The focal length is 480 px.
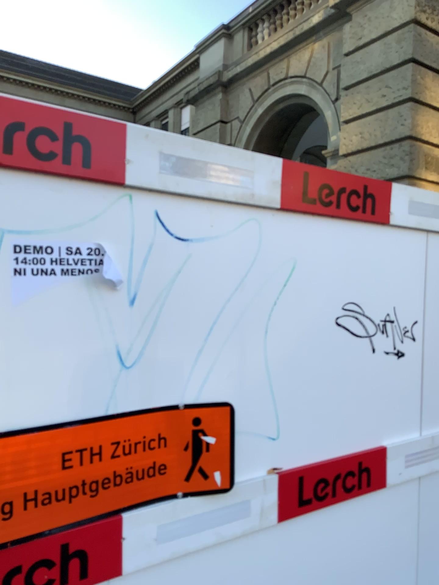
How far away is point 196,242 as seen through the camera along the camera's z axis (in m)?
1.32

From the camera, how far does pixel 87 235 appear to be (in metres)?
1.15

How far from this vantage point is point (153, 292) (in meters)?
1.26

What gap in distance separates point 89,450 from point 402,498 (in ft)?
4.29

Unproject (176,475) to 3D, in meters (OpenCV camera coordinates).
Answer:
(-0.11, 0.50, 1.26)

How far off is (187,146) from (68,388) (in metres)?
0.70

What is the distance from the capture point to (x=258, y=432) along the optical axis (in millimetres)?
1438

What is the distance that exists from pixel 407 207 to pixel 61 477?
1462 millimetres

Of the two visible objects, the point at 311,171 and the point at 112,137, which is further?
the point at 311,171

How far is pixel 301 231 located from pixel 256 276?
9.5 inches

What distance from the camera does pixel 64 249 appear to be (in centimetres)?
112

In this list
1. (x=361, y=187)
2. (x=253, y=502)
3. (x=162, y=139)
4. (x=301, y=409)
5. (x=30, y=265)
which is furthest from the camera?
(x=361, y=187)

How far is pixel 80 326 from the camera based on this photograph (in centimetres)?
114

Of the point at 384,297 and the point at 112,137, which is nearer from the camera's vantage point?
the point at 112,137

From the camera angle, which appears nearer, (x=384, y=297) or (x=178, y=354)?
(x=178, y=354)

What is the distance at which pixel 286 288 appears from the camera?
150 centimetres

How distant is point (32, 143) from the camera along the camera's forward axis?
3.48 feet

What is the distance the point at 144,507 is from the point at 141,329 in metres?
0.45

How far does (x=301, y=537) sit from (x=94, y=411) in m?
0.85

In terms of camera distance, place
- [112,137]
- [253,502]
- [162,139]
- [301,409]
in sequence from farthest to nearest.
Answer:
[301,409] > [253,502] > [162,139] > [112,137]

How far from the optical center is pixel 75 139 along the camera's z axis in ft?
3.66

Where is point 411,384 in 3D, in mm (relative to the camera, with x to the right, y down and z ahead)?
(755, 383, 1870)

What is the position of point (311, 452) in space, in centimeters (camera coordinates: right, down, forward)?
(30, 55, 157)
